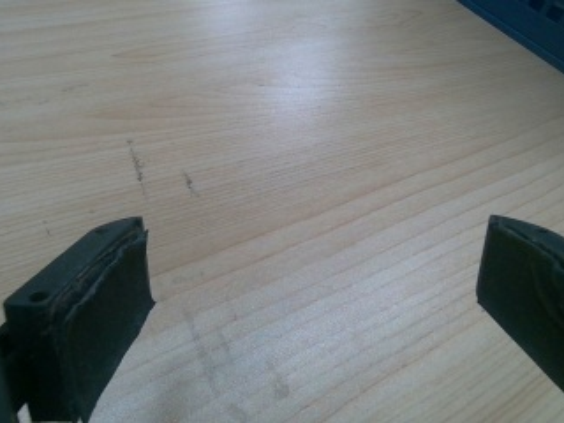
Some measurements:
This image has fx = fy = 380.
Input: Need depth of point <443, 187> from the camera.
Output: The depth is 8 in.
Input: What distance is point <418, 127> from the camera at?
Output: About 9 in from the camera.
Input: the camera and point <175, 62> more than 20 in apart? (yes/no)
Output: No.
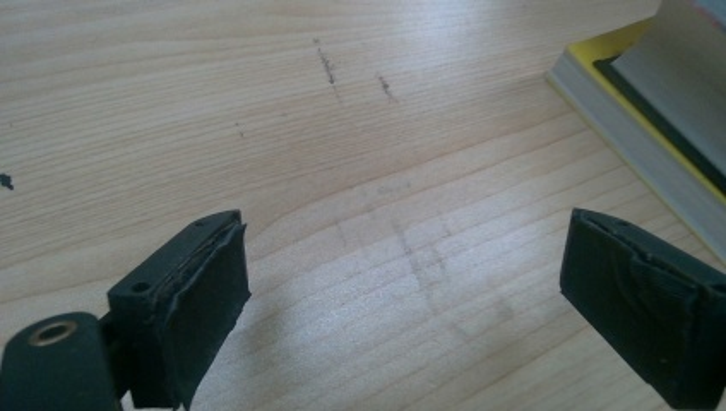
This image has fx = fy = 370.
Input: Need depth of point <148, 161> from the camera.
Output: The depth is 5 in.
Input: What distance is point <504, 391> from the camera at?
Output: About 4 in from the camera.
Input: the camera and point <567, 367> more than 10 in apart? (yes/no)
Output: No.
